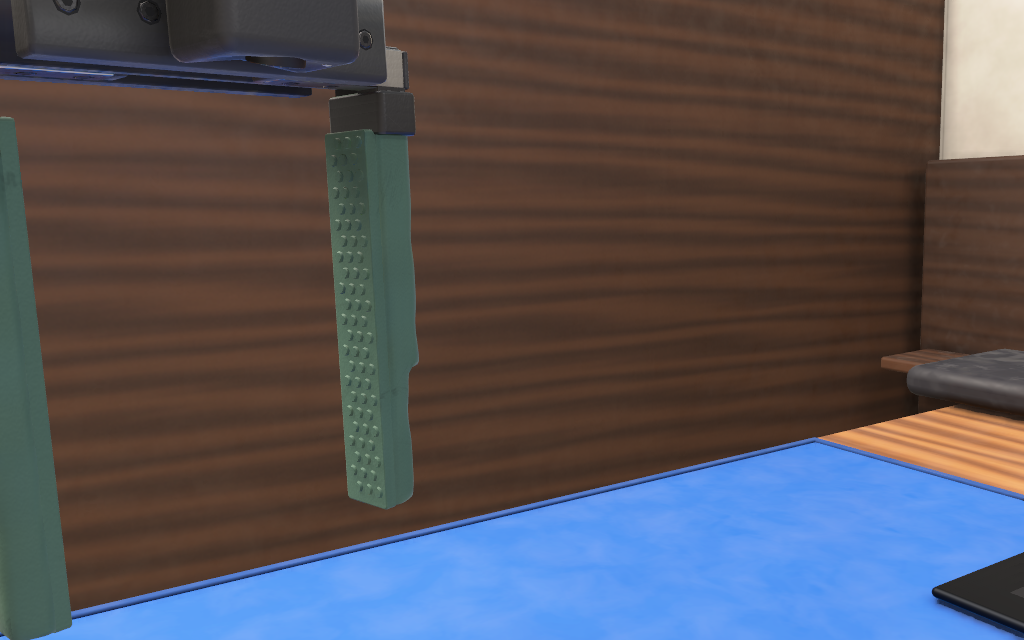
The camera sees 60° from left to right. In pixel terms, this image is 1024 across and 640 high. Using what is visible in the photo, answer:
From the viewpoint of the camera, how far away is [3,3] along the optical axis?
16.5cm

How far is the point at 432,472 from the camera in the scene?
1570 millimetres

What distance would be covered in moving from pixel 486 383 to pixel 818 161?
0.945 metres

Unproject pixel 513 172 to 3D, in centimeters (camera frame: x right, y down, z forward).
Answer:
(0.3, -26.5, 158.9)

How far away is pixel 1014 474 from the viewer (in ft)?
3.069

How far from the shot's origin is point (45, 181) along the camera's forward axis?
48.04 inches

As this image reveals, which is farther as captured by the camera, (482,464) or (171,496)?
(482,464)

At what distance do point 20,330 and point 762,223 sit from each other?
1.869m

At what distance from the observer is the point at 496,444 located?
5.350 feet

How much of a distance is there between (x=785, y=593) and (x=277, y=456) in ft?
3.180

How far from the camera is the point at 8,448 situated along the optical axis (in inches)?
6.47

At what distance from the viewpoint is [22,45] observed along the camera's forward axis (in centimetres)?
15.6

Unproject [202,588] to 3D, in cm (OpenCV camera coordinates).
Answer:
(-24.2, 21.0, 68.9)

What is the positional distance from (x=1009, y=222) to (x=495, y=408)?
48.17 inches

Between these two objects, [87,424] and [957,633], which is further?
[87,424]

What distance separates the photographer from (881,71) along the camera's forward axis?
2049 mm

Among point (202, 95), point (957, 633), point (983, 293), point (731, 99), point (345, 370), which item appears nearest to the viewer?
point (345, 370)

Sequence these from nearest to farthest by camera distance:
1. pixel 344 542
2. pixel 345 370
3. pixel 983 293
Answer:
1. pixel 345 370
2. pixel 344 542
3. pixel 983 293

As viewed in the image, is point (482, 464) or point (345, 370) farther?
point (482, 464)

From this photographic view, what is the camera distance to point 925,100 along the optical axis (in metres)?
2.138

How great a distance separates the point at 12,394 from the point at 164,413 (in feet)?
4.102

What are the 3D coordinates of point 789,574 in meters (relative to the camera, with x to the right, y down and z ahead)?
(0.214, 0.196, 0.680)

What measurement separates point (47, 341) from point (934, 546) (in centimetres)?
113.7
